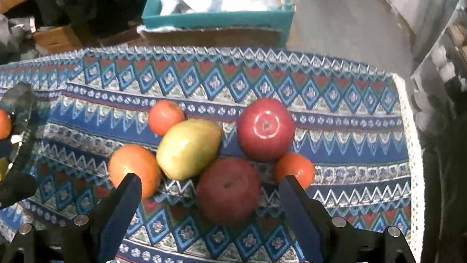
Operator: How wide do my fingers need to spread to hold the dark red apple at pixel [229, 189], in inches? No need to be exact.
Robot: approximately 3 inches
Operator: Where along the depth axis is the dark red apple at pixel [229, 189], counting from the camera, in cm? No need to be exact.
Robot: approximately 20 centimeters
